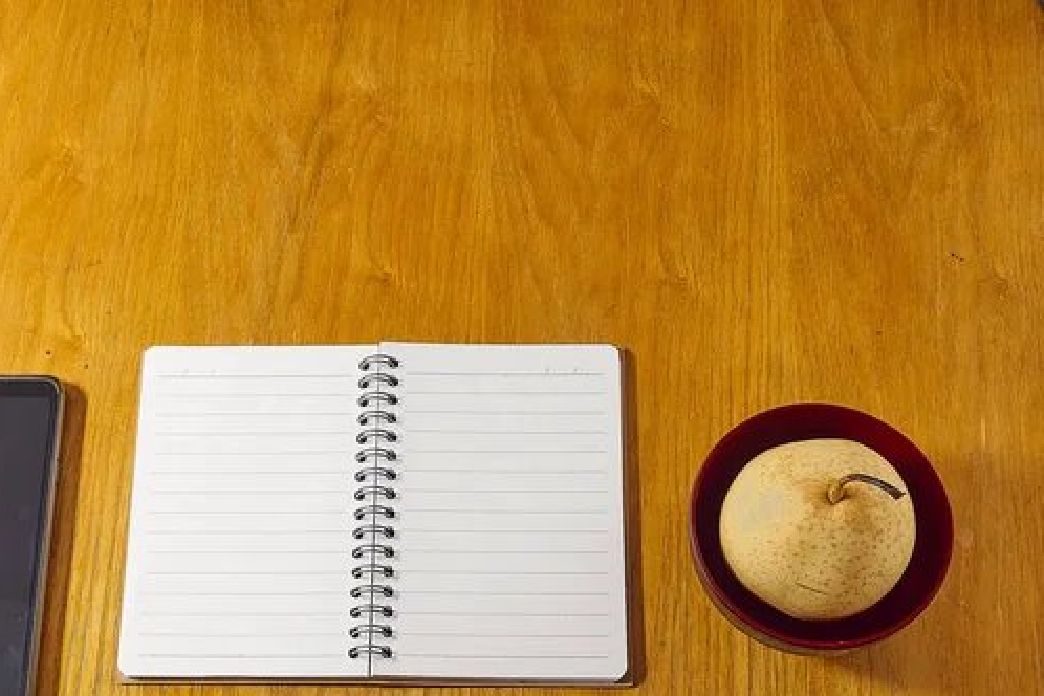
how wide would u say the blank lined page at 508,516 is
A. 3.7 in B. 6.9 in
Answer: A
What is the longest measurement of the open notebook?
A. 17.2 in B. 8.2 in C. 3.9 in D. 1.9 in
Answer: B
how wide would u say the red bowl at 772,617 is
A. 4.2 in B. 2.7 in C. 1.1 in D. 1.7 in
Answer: A
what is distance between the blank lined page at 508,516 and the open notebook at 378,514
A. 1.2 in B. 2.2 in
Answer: B
